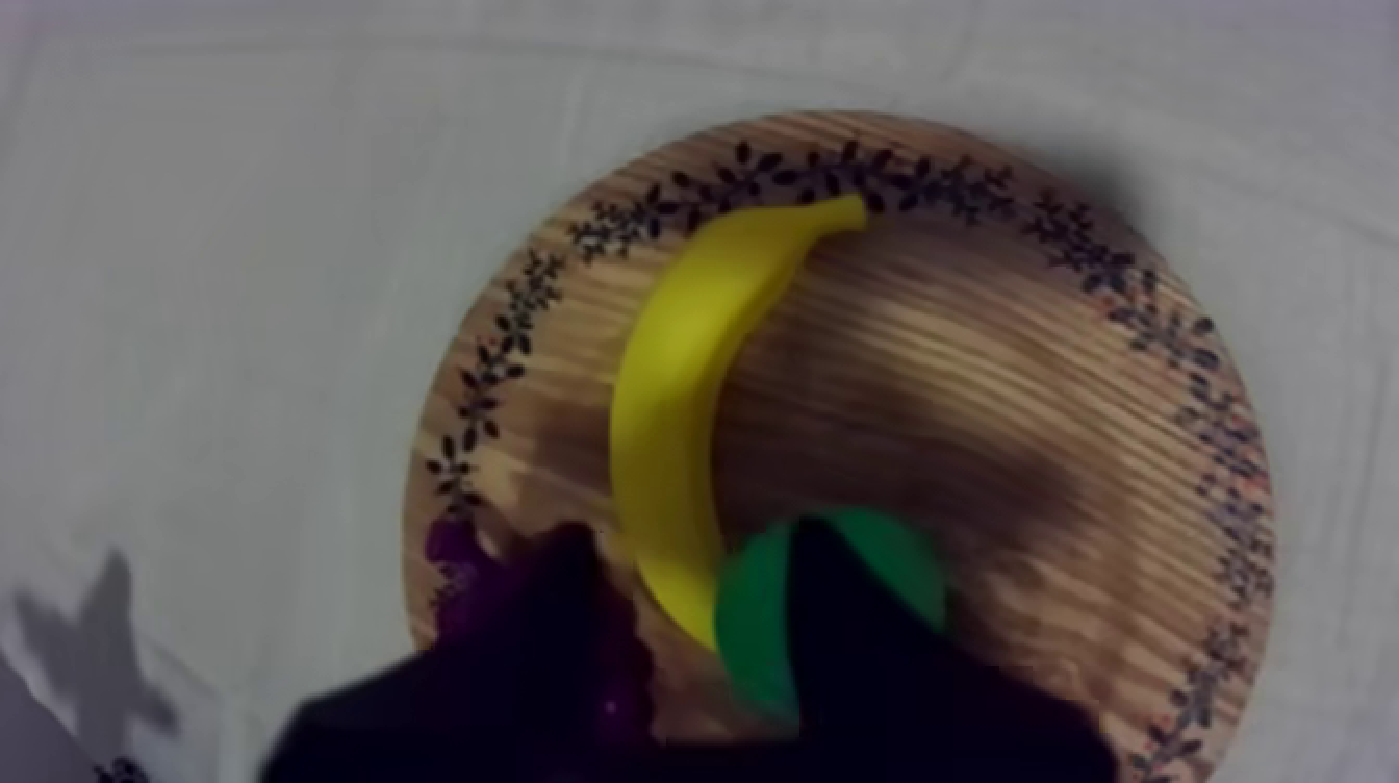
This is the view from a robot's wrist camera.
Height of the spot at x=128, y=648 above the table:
0 millimeters
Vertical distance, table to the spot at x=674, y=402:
34 millimeters
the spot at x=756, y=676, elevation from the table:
49 millimeters
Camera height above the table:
262 millimeters
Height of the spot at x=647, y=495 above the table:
34 millimeters
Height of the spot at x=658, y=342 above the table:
37 millimeters
